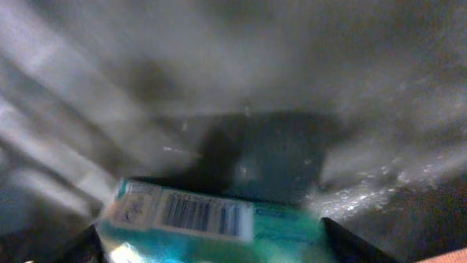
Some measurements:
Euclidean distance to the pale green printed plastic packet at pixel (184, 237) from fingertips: 0.020 meters.
